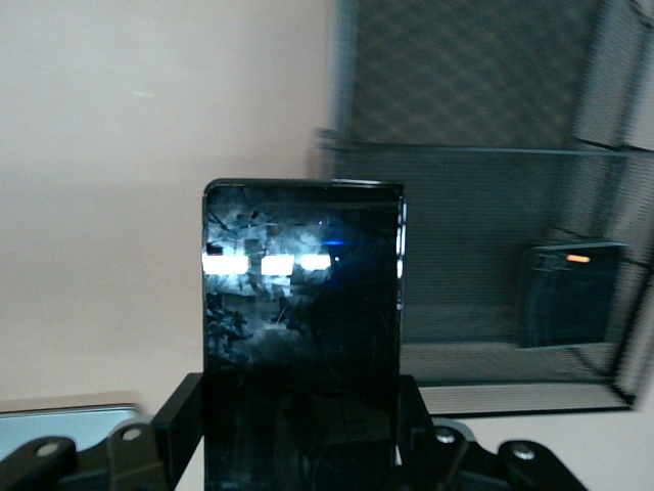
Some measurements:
[INFO] more distant of the long black phone / pixel (582, 297): pixel (582, 297)
[INFO] sensor-to-small squarish black phone distance: 11.2 inches
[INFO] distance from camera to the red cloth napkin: not in the image
